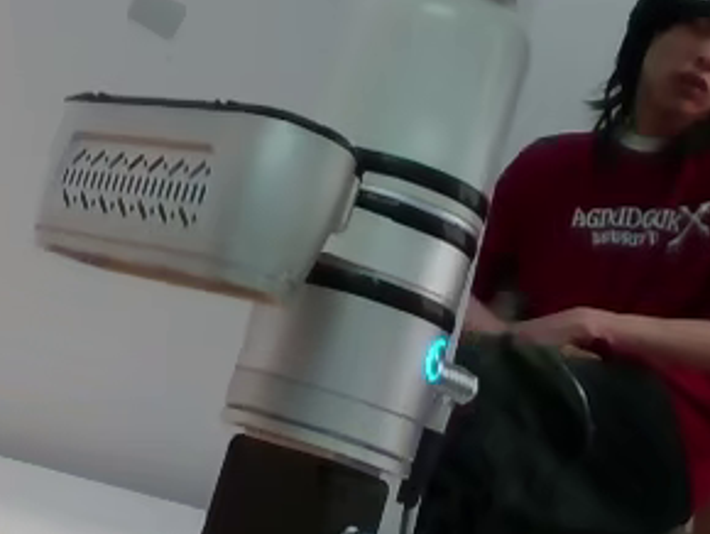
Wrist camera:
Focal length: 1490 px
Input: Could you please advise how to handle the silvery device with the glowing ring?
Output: Keep fingers and loose items clear of its joints, and avoid tugging on its cable.
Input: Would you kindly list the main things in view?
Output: There is a silvery robotic device with black bands and a vented housing, a person with dark hair in a dark red shirt, and a pale wall behind.
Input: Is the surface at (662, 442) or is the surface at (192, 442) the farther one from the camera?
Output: the surface at (662, 442)
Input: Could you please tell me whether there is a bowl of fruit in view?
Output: No, there isn't.
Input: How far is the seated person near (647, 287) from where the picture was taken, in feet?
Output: approximately 6.9 feet
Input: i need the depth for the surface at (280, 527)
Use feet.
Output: approximately 1.4 feet
